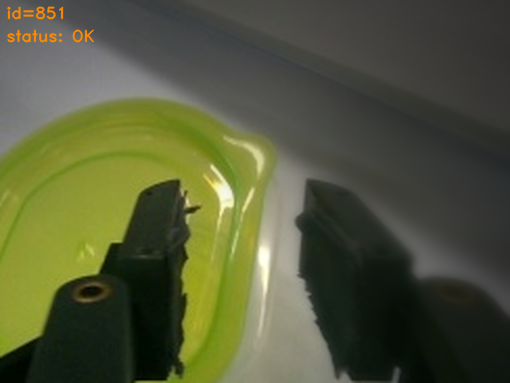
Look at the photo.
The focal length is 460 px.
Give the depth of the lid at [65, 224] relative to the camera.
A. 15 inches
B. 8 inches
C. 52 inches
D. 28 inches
B.
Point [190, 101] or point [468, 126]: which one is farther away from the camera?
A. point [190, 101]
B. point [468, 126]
A.
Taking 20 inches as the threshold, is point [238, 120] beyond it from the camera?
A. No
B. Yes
A.
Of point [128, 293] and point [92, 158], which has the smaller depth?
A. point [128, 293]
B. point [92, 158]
A.
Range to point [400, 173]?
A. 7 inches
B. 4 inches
A.
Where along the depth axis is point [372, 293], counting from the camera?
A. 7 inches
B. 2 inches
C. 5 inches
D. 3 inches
D.
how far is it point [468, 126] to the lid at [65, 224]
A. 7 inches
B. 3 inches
A.
